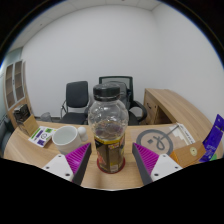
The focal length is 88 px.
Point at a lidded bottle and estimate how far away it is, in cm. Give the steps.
Position in the image: (108, 130)
Endpoints: (91, 128), (125, 128)
Size in the image = 125 - 91 = 34 px
Physical size ≈ 5.6 cm
Distance = focal length × physical size / size in the image = 88 × 5.6 / 34 = 14.5 cm
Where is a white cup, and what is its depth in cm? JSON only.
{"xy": [65, 136], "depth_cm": 26.9}
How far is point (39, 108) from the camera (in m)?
1.663
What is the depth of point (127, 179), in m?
0.186
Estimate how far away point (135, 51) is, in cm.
111.2
